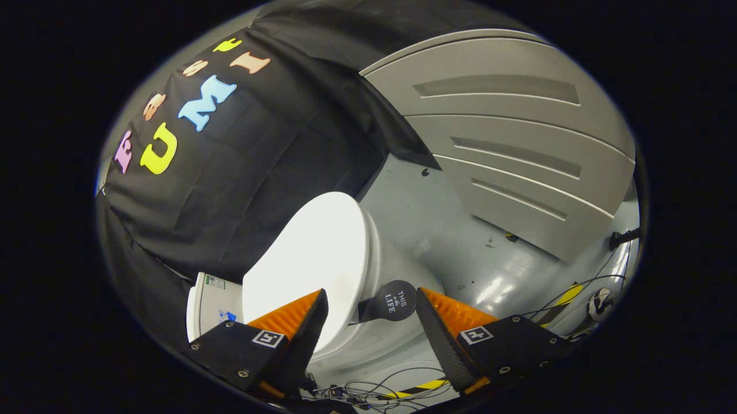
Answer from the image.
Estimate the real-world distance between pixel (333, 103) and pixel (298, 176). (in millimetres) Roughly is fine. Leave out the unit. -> 563
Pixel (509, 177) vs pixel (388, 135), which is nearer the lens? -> pixel (509, 177)
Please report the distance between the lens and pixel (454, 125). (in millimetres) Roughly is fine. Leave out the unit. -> 218
